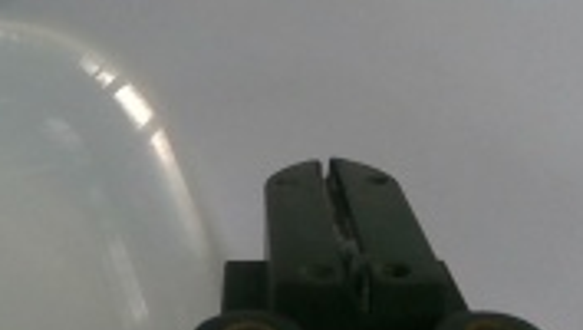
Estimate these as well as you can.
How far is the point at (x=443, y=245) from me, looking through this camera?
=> ~6.5 inches
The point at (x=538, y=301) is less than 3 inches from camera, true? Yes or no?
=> no
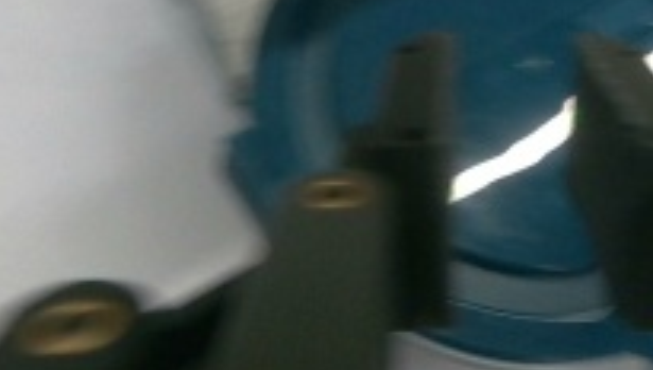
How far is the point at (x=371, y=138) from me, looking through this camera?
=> ~3.5 inches
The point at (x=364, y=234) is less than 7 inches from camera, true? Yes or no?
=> yes
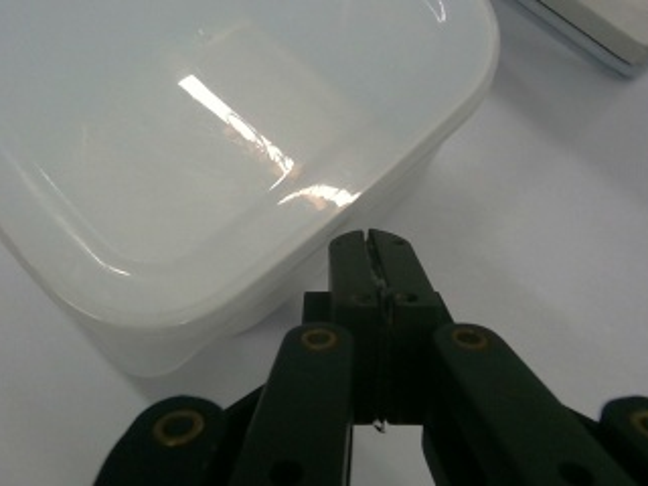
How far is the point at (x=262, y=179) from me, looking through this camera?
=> ~6.6 inches
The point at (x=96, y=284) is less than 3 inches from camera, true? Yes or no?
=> no
